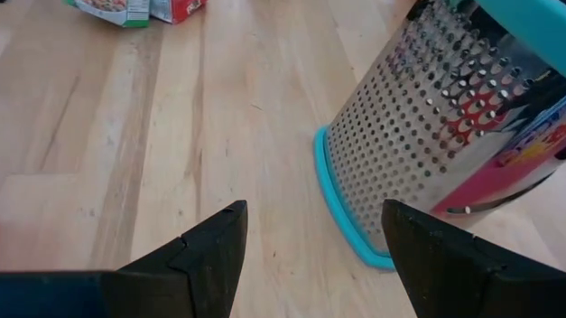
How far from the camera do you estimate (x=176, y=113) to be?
28.2 cm

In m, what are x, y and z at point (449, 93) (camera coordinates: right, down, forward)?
(0.088, -0.035, 0.153)

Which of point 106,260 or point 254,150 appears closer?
point 106,260

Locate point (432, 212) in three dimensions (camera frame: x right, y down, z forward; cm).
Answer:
(9.4, 3.4, 18.2)

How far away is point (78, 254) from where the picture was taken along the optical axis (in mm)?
197

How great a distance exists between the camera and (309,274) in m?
0.220

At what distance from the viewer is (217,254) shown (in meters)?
0.074

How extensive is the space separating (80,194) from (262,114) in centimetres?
17.3

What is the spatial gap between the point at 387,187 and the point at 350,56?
25.5 cm

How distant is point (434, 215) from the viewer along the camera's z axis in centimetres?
18.3

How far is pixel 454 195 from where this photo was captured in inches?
6.57

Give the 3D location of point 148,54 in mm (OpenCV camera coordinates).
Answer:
(-147, -114, 321)

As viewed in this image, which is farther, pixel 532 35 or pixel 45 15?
pixel 45 15

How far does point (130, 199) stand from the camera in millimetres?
226

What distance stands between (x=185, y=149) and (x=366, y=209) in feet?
0.533

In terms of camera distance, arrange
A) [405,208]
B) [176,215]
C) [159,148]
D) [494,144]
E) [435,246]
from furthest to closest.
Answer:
[159,148], [176,215], [494,144], [405,208], [435,246]

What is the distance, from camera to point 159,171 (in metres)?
0.244

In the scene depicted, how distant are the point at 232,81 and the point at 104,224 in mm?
188

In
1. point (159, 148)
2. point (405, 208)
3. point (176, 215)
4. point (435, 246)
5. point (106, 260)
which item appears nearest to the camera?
point (435, 246)

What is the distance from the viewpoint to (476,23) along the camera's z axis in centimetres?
13.7

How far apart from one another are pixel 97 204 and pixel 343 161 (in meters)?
0.195

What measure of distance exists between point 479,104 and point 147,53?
31.7 cm

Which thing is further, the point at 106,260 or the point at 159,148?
the point at 159,148
